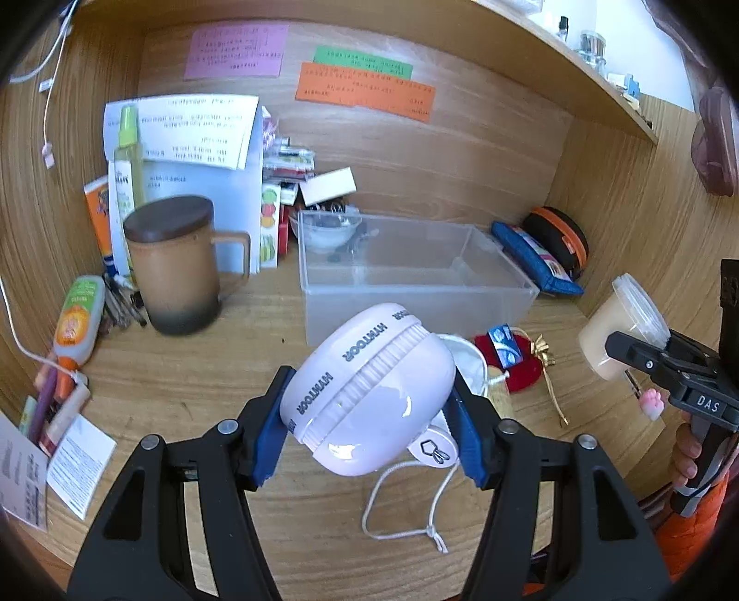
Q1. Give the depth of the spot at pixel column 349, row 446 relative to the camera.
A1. 70 mm

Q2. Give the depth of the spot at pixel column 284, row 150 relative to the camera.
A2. 314 mm

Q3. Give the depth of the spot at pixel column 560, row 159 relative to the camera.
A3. 450 mm

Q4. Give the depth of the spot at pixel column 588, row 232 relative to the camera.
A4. 410 mm

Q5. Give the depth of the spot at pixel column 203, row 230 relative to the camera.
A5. 202 mm

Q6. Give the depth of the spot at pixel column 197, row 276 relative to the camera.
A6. 216 mm

